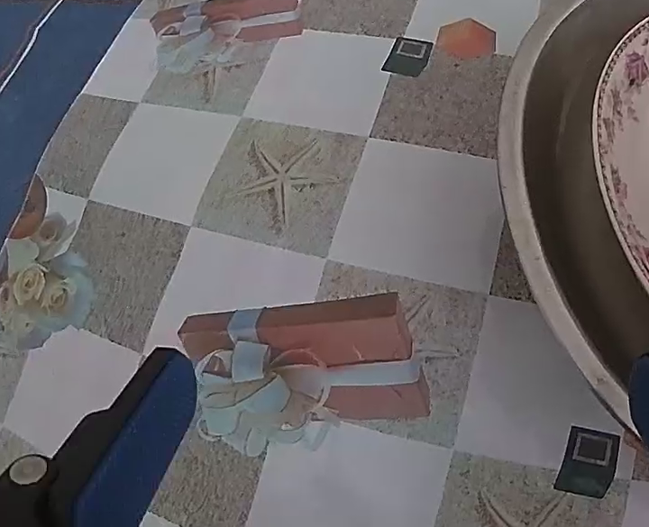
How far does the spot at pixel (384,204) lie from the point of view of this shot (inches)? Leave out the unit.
9.1
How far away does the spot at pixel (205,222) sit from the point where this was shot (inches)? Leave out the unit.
9.7
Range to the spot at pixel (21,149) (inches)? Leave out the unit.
11.7
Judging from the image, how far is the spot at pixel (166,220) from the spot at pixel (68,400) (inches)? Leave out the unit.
3.8
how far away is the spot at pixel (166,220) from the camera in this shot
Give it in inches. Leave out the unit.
9.9
